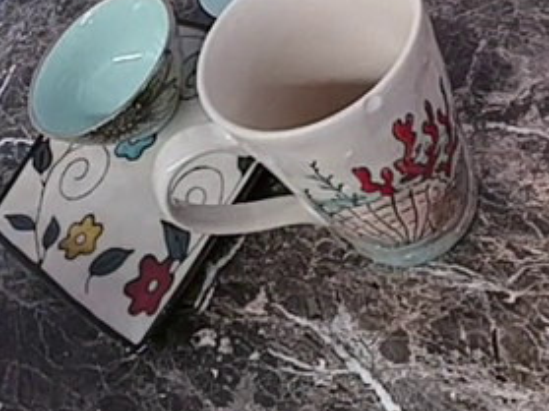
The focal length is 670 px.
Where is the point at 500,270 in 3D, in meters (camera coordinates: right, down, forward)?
(0.110, 0.031, 0.315)

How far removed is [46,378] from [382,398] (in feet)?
0.74

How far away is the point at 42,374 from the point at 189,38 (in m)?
0.26

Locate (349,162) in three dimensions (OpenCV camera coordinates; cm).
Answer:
(2.7, -1.6, 24.3)

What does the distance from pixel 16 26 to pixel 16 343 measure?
0.37m

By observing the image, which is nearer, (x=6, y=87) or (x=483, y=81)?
(x=483, y=81)

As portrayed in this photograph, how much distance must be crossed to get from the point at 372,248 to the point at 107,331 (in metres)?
0.17

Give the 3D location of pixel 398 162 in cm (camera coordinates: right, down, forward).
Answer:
(4.7, -1.6, 25.2)

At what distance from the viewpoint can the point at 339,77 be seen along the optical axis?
1.004 feet

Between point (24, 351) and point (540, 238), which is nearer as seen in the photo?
point (540, 238)

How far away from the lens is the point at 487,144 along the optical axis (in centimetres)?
34.9

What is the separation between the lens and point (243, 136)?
9.47 inches

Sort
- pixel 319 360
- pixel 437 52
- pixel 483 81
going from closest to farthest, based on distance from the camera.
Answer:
pixel 437 52 < pixel 319 360 < pixel 483 81

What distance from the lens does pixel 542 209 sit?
1.044 feet

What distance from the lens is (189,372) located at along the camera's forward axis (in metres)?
0.37

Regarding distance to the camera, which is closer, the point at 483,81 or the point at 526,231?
the point at 526,231

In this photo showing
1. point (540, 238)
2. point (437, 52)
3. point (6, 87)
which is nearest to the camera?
point (437, 52)

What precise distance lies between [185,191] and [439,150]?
0.643ft

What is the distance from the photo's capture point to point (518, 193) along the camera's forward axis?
0.33 metres

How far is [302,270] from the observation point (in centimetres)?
36.7

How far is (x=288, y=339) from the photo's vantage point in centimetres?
35.1

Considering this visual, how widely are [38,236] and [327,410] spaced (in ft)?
0.82

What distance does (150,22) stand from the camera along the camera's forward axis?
1.434 feet
